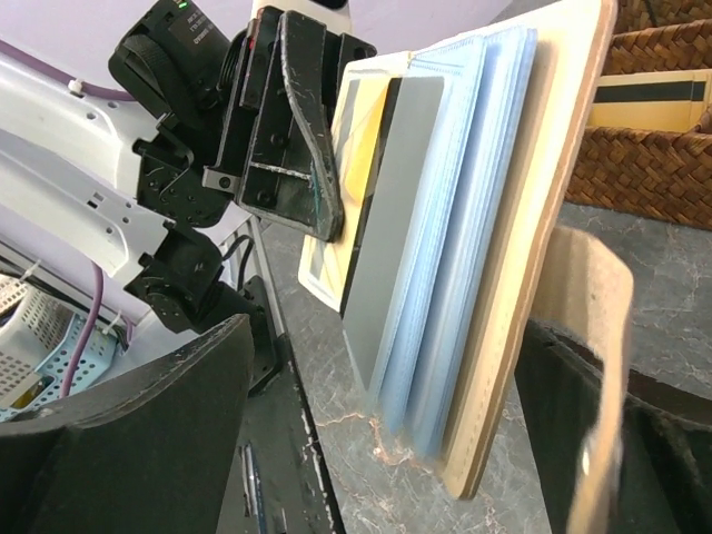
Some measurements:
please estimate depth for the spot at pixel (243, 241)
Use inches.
30.3 inches
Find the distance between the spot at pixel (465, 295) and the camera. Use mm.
100 millimeters
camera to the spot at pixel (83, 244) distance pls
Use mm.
444 millimeters
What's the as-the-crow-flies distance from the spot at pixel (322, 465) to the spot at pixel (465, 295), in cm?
30.8 centimeters
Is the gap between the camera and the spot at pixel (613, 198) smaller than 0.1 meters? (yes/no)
no
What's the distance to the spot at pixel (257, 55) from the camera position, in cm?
23.5 centimeters
